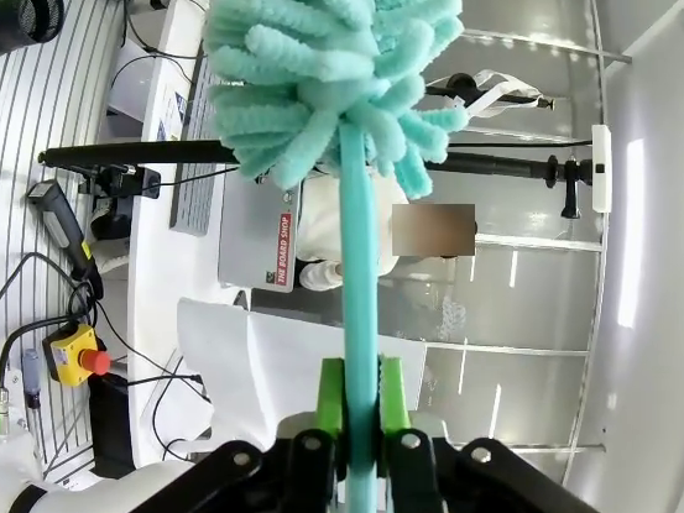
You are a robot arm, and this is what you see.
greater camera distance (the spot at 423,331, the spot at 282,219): The spot at 423,331.
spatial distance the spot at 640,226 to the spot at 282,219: 2.1 metres.
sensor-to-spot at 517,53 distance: 2.3 metres.
